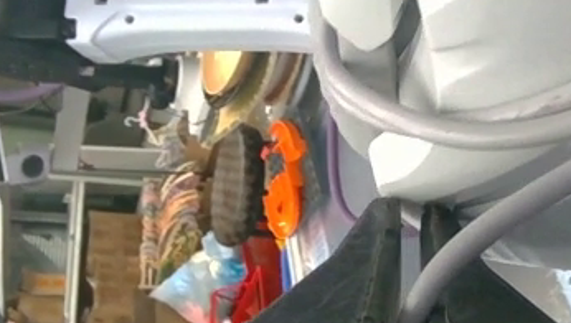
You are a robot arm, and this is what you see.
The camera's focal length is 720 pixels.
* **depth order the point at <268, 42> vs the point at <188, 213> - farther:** The point at <188, 213>
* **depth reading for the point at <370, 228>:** 4.8 inches
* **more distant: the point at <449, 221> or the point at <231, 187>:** The point at <231, 187>
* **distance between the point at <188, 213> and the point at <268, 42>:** 121.7 inches
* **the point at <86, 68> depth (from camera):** 20.0 inches
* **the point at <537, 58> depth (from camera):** 4.4 inches
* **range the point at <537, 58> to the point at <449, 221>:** 1.3 inches
